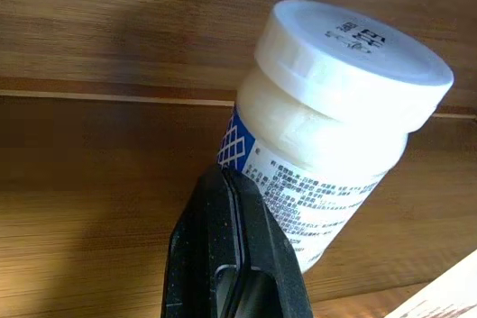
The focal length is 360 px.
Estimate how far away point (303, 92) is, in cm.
8.4
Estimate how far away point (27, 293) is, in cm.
12.9
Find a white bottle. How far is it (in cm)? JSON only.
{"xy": [333, 98], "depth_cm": 8.6}
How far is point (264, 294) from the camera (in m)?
0.07
